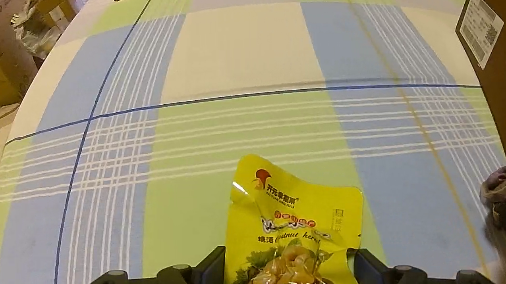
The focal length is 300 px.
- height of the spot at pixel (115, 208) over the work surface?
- 0mm
